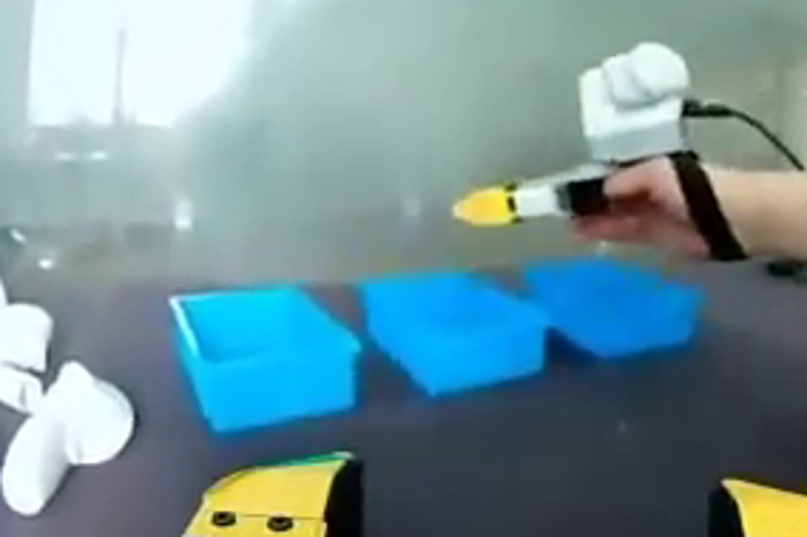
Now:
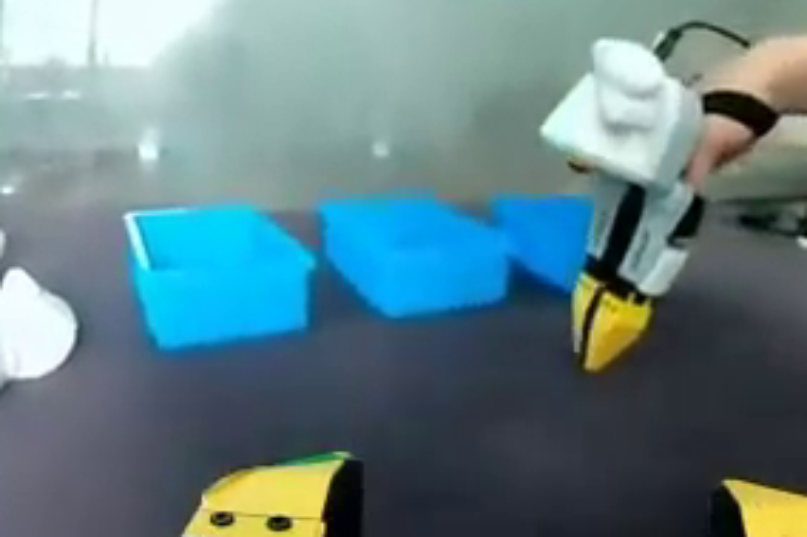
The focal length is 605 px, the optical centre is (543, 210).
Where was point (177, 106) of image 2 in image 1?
[206, 173]
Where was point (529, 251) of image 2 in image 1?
[563, 320]
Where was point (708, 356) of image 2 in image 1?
[738, 414]
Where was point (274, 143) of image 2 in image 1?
[306, 213]
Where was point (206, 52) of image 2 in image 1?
[235, 126]
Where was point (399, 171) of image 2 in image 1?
[428, 235]
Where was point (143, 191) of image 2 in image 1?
[179, 260]
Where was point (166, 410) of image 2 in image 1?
hidden
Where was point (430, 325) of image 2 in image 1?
[470, 396]
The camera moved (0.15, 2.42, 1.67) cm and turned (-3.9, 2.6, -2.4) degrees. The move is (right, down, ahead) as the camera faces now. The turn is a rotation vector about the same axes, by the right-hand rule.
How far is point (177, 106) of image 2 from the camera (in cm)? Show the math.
In image 1: (206, 173)
Lens distortion: too large to triangulate
Depth by eye ≈ 60.2 cm
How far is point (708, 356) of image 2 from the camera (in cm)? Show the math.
In image 1: (738, 414)
Lens distortion: too large to triangulate
Depth by eye ≈ 41.5 cm
